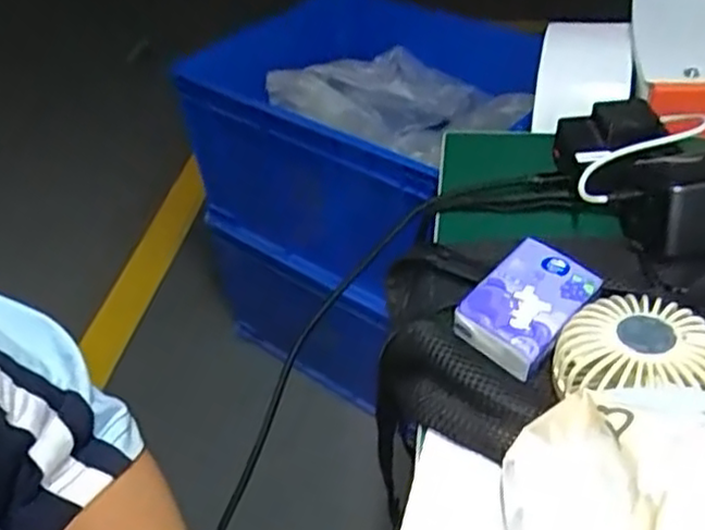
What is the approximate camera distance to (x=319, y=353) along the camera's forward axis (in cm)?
132.9

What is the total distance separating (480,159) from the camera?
23.09 inches

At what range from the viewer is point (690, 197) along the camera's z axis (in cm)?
44.5

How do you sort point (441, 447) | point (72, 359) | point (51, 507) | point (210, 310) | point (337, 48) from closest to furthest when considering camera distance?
point (51, 507) < point (72, 359) < point (441, 447) < point (337, 48) < point (210, 310)

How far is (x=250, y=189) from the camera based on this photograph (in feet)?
3.954

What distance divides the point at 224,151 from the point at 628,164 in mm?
808

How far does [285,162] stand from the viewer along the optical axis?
3.583ft

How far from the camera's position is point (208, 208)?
52.01 inches

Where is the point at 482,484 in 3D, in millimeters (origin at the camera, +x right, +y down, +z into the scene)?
(67, 113, 363)

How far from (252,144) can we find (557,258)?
77.1 cm

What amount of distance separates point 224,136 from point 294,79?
0.552ft

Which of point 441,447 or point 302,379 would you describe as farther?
point 302,379

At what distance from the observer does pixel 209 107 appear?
3.807 ft

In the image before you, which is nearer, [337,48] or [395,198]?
[395,198]

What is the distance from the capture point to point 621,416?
285 millimetres

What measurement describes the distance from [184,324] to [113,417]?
1.240 metres

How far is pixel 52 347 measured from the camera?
327 millimetres

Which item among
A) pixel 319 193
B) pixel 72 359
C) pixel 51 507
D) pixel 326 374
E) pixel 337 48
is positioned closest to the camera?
pixel 51 507

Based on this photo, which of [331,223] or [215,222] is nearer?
[331,223]

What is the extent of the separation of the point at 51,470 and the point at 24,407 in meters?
0.028

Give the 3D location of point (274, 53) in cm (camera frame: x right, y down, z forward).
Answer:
(-12.9, -35.3, 124.0)

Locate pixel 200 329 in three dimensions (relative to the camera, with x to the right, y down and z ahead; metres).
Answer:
(-0.318, 0.135, 1.531)

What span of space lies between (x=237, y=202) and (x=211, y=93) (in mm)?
196
